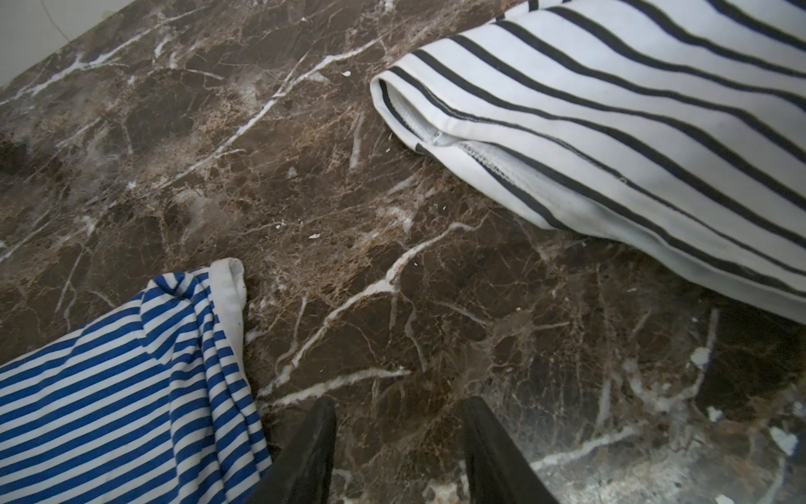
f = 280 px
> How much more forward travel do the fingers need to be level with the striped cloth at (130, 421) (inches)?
1.5
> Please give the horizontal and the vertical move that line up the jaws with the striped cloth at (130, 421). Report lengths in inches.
left by 6.0, then down by 2.5
